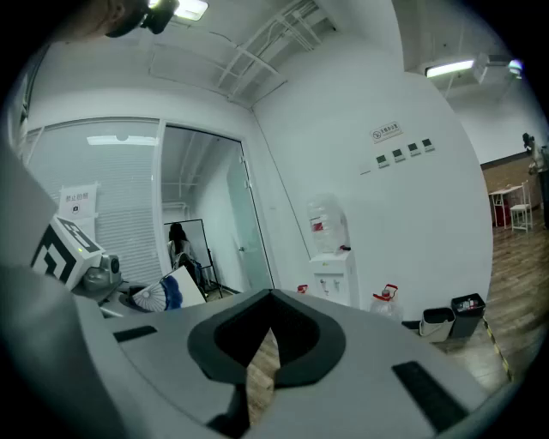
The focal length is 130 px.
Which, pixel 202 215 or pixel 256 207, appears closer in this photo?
pixel 256 207

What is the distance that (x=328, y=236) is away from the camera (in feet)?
3.053

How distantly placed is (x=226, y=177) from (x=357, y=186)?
2065mm

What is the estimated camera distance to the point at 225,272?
2.705m

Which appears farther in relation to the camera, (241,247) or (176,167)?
(176,167)

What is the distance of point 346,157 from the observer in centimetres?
96.8

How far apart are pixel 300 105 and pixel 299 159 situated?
26.16 inches

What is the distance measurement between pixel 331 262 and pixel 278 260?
2.106 feet

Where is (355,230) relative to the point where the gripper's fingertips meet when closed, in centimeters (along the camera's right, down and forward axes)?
(70.1, 2.1, 89.1)

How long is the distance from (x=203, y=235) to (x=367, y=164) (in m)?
2.527

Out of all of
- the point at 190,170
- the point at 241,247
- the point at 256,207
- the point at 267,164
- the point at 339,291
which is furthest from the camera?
the point at 190,170

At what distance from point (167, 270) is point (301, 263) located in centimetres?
123.5

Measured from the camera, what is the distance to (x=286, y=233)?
4.904 feet

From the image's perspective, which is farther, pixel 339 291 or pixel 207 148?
pixel 207 148

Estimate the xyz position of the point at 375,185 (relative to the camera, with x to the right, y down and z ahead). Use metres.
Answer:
(0.801, -0.285, 0.854)

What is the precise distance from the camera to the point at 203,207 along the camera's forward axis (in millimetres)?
3138

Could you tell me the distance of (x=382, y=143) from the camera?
758mm

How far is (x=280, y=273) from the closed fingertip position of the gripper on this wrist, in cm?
137.0

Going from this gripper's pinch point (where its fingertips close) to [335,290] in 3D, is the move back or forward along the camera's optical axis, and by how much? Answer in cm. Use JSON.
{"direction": "forward", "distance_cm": 79.8}

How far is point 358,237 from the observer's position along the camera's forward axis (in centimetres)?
98.6

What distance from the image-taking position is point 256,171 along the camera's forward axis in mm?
1468

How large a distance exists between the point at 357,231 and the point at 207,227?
3.203 metres

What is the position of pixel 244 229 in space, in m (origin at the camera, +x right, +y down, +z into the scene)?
(-0.472, 0.123, 2.000)

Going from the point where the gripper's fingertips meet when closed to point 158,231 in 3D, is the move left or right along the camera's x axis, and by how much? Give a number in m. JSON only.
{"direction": "left", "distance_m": 0.735}

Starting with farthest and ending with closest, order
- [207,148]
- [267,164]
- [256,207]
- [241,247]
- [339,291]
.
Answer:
[207,148] > [241,247] > [267,164] > [256,207] > [339,291]

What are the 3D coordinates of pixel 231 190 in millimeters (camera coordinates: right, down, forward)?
(-744, -534, 2150)

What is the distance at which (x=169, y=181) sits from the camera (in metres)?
2.817
